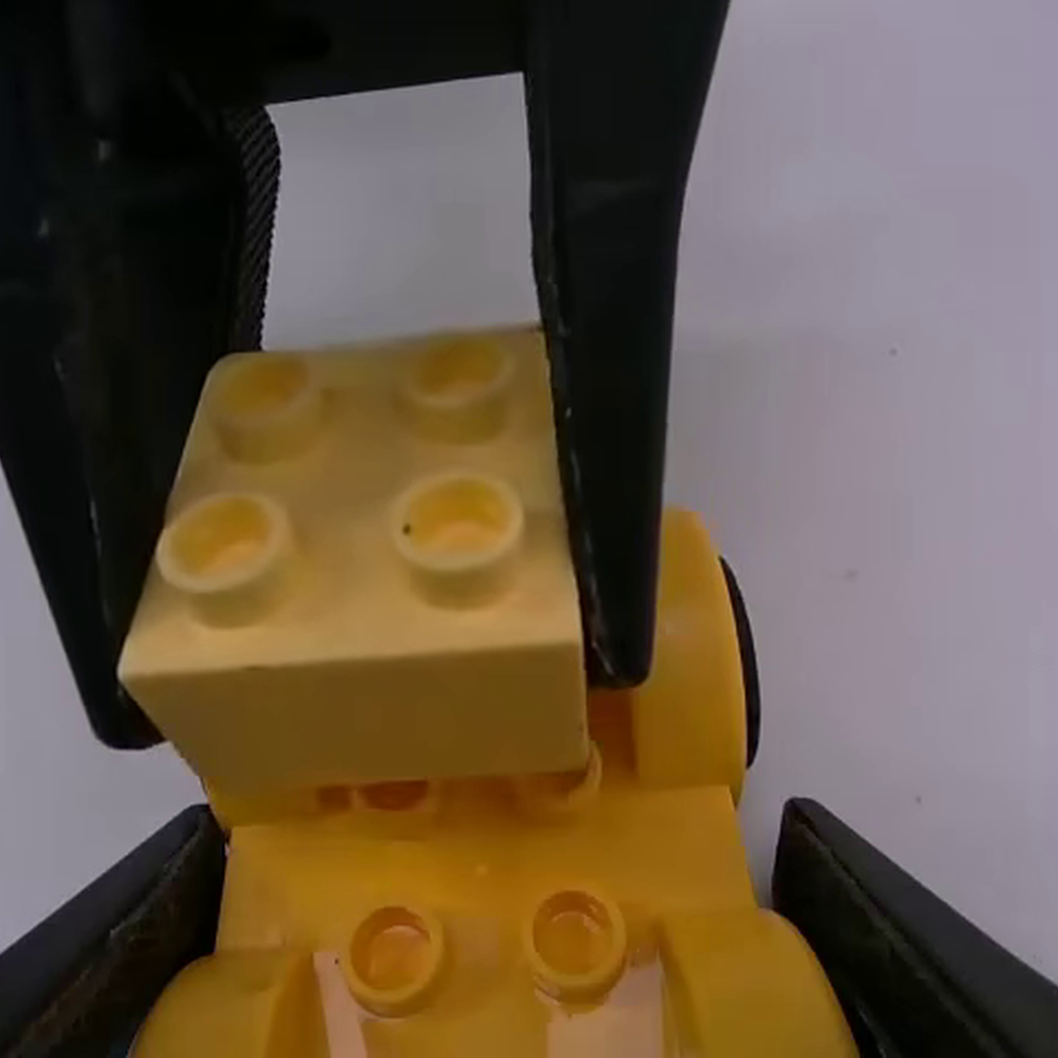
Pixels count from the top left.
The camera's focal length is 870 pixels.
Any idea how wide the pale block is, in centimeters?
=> 3
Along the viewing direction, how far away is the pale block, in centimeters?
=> 6
